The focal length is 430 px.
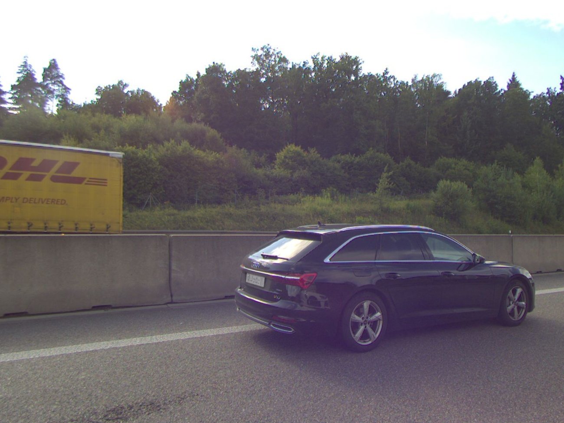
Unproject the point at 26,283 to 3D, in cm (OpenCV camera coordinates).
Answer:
(-392, 106, 659)

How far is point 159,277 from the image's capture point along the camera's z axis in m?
7.64

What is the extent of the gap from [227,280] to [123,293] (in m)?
2.94

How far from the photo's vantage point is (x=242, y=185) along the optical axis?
44.7m

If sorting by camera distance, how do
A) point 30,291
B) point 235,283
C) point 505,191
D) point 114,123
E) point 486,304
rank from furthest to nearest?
point 114,123, point 505,191, point 30,291, point 486,304, point 235,283

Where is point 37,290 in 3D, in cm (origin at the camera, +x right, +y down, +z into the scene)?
(-379, 118, 664)

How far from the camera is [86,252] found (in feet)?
23.1

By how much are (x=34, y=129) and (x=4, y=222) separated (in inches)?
1543

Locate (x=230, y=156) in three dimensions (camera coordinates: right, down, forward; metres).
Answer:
(-5.10, -5.18, 42.21)

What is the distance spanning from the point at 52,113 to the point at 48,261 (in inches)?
2393

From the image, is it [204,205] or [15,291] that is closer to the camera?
[15,291]

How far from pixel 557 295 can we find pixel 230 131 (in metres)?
69.3

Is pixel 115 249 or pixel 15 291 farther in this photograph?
pixel 115 249

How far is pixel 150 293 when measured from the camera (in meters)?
7.41

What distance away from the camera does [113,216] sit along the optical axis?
56.7ft

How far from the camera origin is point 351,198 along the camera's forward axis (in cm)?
4398

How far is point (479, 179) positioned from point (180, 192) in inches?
1714

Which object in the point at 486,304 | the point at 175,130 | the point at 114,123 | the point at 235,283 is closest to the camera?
the point at 235,283

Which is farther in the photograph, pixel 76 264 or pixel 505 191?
pixel 505 191

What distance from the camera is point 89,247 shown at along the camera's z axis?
709 centimetres

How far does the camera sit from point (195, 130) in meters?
61.8

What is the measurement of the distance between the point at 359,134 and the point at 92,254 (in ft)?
230

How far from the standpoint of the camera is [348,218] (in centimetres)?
3721
